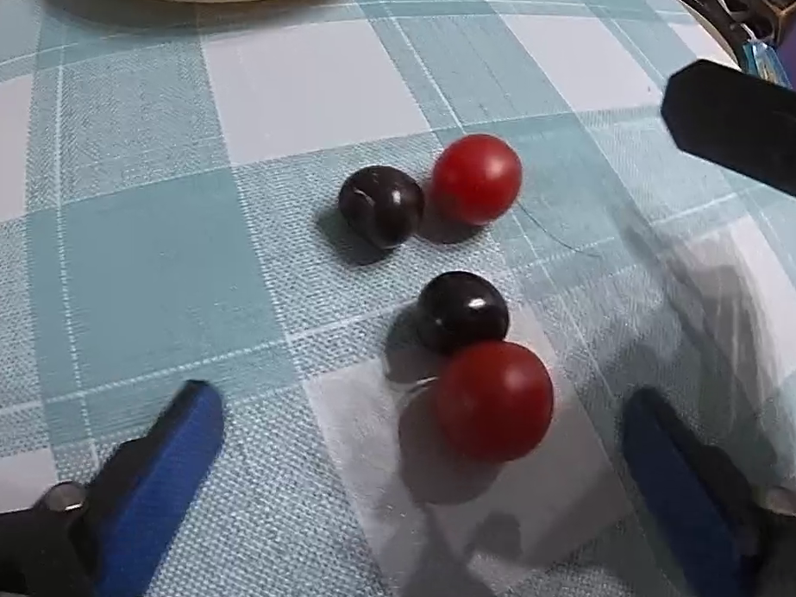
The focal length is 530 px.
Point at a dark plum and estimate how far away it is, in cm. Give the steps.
Location: (463, 312)
Opposite edges: (413, 324), (503, 297)
Apparent span = sqrt((503 - 413)^2 + (324 - 297)^2) = 94 px
True span ≈ 2.6 cm
Distance = focal length * true span / apparent span = 530 * 2.6 / 94 = 14.7 cm
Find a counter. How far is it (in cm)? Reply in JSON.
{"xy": [4, 217], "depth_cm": 13.5}
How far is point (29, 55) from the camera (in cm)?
17.1
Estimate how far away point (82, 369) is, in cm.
12.2
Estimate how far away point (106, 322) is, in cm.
13.1
